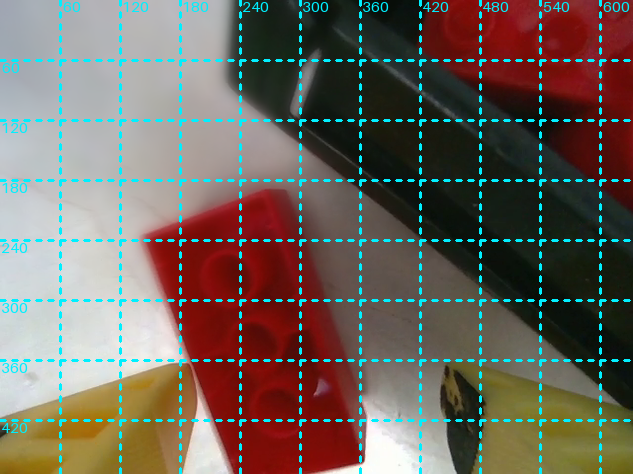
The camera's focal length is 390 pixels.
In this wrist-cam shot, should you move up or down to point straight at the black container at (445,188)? up
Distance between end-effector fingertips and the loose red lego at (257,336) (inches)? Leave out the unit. 0.8
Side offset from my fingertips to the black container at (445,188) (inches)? 0.8 right
